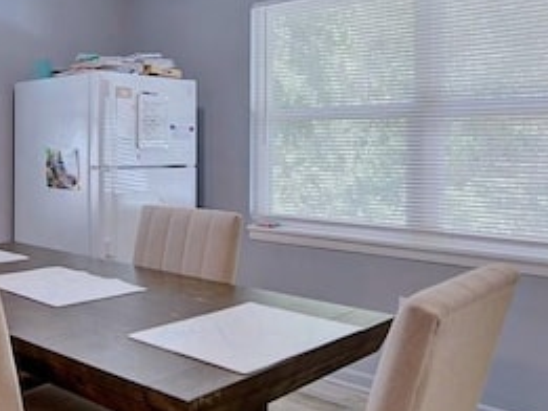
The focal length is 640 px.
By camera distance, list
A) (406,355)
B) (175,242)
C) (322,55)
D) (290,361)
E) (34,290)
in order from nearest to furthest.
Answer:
(406,355) < (290,361) < (34,290) < (175,242) < (322,55)

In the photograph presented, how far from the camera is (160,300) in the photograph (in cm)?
189

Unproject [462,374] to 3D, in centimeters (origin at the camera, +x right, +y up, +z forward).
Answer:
(33, -30, 131)

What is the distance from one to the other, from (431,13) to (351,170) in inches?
33.2

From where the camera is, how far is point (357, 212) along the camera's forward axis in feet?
11.3

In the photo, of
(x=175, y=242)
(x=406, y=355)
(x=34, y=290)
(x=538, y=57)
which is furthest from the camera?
(x=538, y=57)

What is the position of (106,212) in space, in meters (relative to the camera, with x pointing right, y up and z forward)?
(-0.87, -0.04, 3.22)

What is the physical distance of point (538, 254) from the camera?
2982 millimetres

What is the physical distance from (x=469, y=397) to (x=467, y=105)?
1919 mm

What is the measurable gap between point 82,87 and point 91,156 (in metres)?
0.36

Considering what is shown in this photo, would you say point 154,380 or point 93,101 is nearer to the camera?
point 154,380

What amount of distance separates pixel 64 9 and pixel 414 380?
336cm

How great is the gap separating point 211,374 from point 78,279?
2.99 ft

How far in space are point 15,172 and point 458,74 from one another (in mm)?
2362

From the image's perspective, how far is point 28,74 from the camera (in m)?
3.54

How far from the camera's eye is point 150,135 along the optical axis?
340 cm

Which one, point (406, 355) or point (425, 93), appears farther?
point (425, 93)

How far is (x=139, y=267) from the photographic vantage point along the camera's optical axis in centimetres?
236

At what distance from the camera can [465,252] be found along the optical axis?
10.1ft

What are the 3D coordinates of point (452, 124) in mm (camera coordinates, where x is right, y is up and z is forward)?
(777, 381, 3137)

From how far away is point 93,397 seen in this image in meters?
1.34

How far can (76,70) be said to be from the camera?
131 inches

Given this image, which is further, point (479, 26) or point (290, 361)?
point (479, 26)
